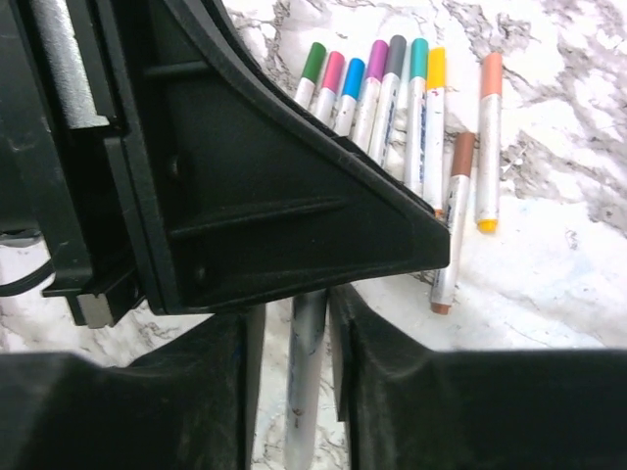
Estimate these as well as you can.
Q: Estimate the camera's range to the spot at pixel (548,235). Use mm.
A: 248 millimetres.
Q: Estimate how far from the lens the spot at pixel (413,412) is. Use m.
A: 0.040 metres.
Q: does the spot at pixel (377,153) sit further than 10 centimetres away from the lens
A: Yes.
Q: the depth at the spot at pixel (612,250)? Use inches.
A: 9.4 inches.
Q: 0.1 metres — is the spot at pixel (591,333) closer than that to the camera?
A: No.
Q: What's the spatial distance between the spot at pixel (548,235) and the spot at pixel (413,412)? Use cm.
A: 25.1 centimetres.
